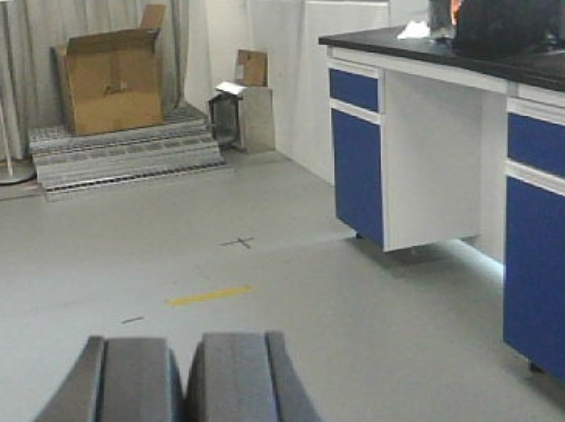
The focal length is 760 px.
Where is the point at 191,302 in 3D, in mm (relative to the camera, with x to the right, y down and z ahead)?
(-291, 293, 2439)

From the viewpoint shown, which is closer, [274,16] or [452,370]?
[452,370]

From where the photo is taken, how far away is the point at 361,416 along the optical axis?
181.4cm

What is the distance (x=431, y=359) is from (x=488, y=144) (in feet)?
2.569

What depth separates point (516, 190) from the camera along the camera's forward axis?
1811 mm

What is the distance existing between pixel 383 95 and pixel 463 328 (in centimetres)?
72.6

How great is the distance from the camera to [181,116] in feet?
14.129

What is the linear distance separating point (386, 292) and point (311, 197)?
1.066 m

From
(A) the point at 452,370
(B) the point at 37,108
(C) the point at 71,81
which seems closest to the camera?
(A) the point at 452,370

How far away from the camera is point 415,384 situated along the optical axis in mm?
1945

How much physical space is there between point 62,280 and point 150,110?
163.7 cm

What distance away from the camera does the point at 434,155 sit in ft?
8.181

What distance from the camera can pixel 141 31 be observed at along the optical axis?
3819 millimetres

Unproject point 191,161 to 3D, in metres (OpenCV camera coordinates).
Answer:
(-0.477, -0.261, 3.984)

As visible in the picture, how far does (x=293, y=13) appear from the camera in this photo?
3754mm

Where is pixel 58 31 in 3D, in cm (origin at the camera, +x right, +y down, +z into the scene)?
(-132.0, -106.5, 437.7)

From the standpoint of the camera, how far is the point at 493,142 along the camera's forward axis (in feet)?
8.147

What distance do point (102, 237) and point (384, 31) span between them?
1364mm

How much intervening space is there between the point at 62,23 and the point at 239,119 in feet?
3.995

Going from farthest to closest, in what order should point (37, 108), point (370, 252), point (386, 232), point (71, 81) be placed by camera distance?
point (37, 108) → point (71, 81) → point (370, 252) → point (386, 232)

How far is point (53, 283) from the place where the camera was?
8.603 feet

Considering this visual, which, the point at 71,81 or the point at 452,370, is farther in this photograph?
the point at 71,81

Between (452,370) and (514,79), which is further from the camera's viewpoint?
(452,370)
